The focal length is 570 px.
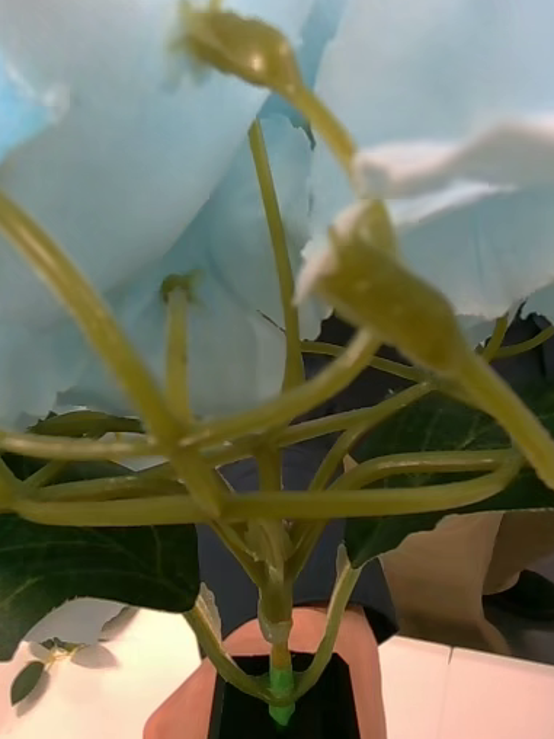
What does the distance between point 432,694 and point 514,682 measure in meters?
0.067

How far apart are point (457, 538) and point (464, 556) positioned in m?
0.020

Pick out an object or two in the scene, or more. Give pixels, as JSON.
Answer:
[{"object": "blue flower", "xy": [149, 138]}]

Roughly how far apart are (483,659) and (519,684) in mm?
33

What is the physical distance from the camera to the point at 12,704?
1.825 feet

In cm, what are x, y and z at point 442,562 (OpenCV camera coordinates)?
(15.6, 18.2, 53.3)

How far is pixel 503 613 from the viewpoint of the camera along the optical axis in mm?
1227

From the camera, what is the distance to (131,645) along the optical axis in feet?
1.907

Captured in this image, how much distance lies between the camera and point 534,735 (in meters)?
0.425

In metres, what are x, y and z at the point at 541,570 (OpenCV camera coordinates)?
(0.603, 0.459, 1.285)

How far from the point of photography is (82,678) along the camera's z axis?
0.564m

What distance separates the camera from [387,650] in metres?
0.508

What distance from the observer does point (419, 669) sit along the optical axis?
0.488m

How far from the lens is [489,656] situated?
482mm
